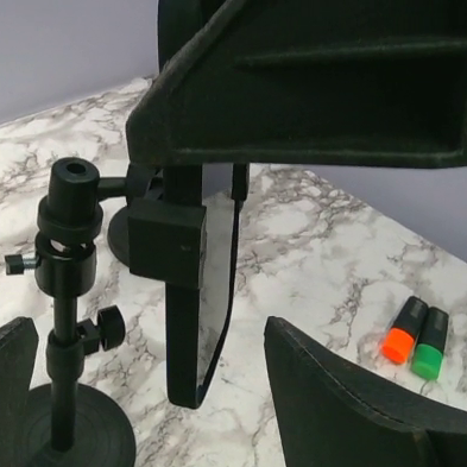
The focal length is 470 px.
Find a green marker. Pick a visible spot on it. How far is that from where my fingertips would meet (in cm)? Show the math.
Where the fingertips would meet: at (150, 328), depth ≈ 14.9 cm
Green marker: at (430, 346), depth ≈ 48.9 cm
Forward = object depth − fingertip depth = 48.9 − 14.9 = 34.0 cm
Right of the fingertips ≈ 28.1 cm
Down from the fingertips ≈ 6.2 cm
Straight-line distance = √(forward² + right² + down²) = √(34.0² + 28.1² + 6.2²) = 44.5 cm
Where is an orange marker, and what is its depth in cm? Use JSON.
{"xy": [398, 344], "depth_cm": 48.4}
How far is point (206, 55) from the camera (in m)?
0.110
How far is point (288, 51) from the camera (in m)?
0.105
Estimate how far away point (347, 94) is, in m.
0.106
